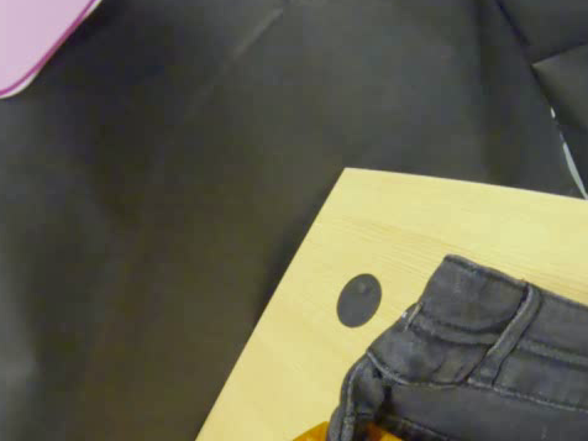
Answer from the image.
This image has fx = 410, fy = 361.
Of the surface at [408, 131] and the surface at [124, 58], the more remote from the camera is the surface at [408, 131].
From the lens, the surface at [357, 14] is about 44.1 centimeters away.
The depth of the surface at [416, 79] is 48.4 centimeters.
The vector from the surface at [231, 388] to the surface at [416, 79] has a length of 52.9 centimeters.
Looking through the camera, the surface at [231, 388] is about 48.0 centimeters away.
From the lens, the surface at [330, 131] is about 50.3 centimeters away.
